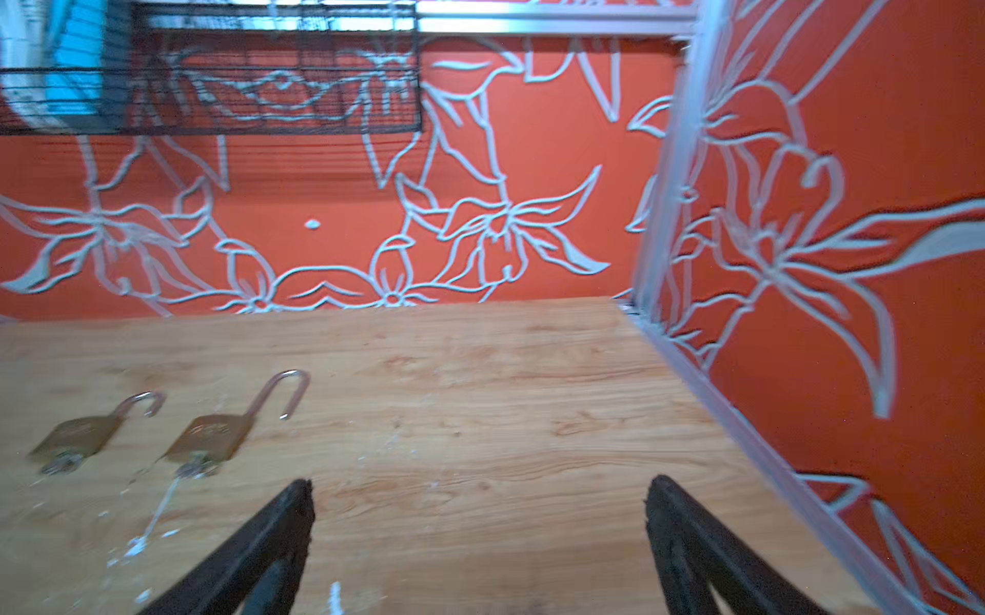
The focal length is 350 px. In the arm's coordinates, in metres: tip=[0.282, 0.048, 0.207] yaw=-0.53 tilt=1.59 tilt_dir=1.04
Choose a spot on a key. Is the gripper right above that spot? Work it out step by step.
Key: at (194, 469)
Going straight down, the gripper lands: below the picture
Offset right in the picture ≈ -0.277 m
Offset up in the picture ≈ 0.169 m
Picture right, in the arm's axes = (cos(yaw), sin(yaw)) = (cos(-0.53), sin(-0.53)) = (0.863, -0.506)
Picture up, in the arm's axes = (-sin(yaw), cos(yaw)) = (0.506, 0.863)
Move = offset right × picture right + offset up × picture up = -0.277 × (0.863, -0.506) + 0.169 × (0.506, 0.863) = (-0.154, 0.286) m
Goal = tip + move = (0.282, 0.048) + (-0.154, 0.286) = (0.128, 0.334) m
Distance to move = √((-0.154)² + 0.286²) = 0.325 m
Lined up (within 0.02 m)? 0.325 ≥ 0.02, so no
